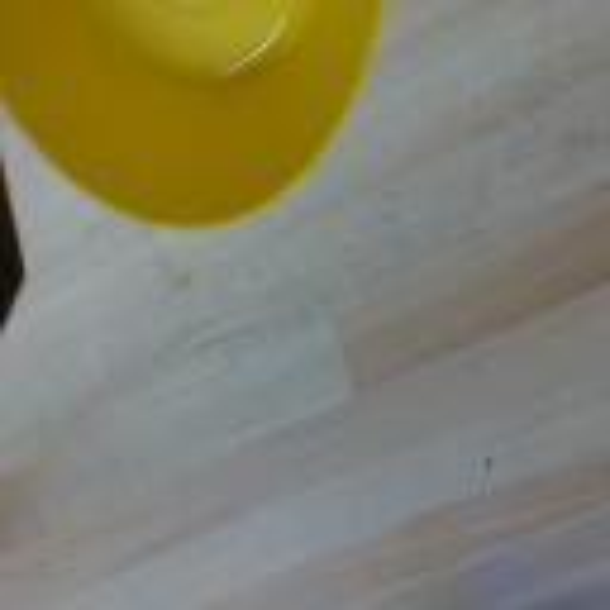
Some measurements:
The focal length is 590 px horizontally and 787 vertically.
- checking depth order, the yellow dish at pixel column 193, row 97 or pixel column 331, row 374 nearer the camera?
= yellow dish at pixel column 193, row 97
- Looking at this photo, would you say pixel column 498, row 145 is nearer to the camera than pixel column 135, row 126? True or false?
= False
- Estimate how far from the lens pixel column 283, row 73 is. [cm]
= 19.8
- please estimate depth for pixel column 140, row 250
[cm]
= 23.8
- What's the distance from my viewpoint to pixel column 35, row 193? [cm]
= 22.6
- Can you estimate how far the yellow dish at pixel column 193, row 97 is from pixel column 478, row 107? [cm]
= 10.3
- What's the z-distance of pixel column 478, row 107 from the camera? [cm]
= 21.7
